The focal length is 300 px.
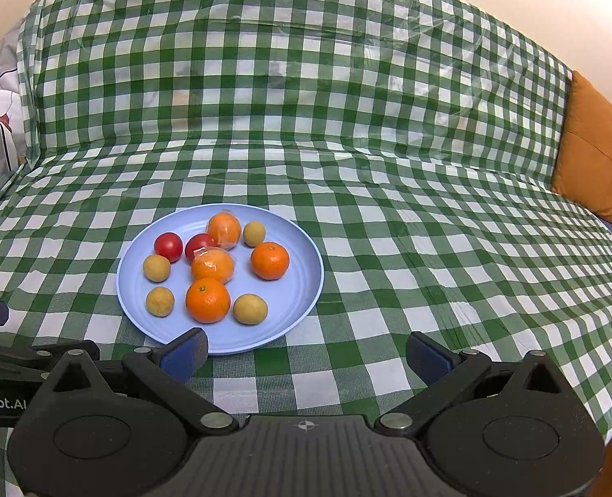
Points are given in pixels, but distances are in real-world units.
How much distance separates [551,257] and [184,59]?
76.8 cm

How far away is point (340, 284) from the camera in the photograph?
31.2 centimetres

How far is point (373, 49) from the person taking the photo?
50.7 cm

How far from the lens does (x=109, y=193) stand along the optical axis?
0.374 metres

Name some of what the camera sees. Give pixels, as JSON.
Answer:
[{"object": "light blue plate", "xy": [293, 313]}, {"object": "orange cushion", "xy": [595, 150]}]

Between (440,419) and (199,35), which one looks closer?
(440,419)

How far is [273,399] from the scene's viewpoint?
0.205m

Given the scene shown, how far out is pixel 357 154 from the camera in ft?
1.777

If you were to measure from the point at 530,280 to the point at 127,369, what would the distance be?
19.26 inches

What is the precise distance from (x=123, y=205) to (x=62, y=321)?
0.197m

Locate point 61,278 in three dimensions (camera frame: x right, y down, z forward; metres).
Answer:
(-0.266, 0.030, 0.252)

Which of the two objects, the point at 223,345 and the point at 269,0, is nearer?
the point at 223,345

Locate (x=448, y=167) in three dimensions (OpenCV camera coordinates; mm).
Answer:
(297, -171, 575)

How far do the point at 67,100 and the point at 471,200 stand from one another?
0.833m

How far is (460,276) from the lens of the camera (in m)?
0.344

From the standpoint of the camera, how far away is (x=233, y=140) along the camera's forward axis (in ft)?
1.770

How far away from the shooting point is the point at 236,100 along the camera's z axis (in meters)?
0.523

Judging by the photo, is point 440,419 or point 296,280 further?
point 296,280
